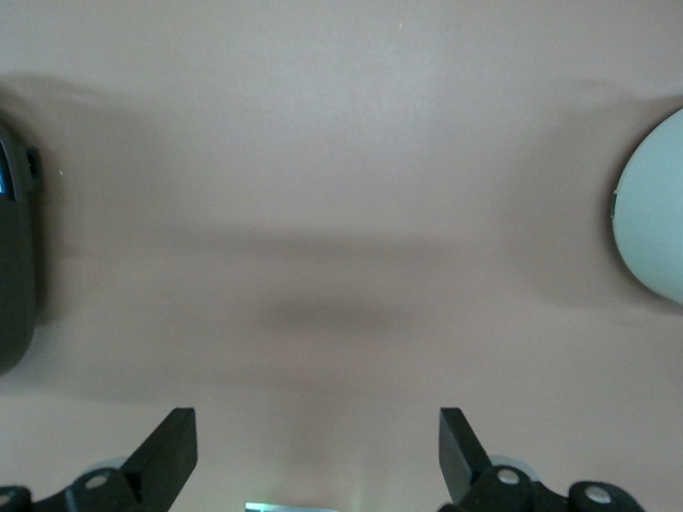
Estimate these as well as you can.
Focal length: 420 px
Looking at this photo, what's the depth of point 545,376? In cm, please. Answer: ~57.1 cm
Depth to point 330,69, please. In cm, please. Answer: ~47.0 cm
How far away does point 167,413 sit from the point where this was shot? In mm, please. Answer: ~589 mm
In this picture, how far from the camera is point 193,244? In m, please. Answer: ~0.525 m
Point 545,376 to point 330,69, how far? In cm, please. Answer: ~49.0 cm
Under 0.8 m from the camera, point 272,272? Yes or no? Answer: yes
